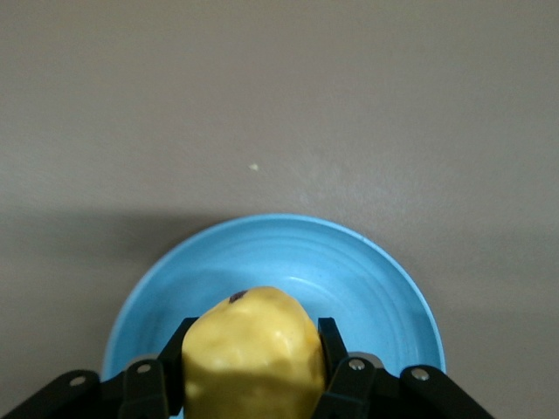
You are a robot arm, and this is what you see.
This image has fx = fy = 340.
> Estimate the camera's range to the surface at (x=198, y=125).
I'd estimate 21.4 cm.
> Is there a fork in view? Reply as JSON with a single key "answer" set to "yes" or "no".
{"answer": "no"}
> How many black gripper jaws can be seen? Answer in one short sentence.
There are two black gripper jaws.
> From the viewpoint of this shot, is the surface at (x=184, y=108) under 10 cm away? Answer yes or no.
no
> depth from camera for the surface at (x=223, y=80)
Estimated at 21.5 cm.
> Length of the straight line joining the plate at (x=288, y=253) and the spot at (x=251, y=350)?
8.4 cm or so.
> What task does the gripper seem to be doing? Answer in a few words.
moving a yellow object at a blue dish
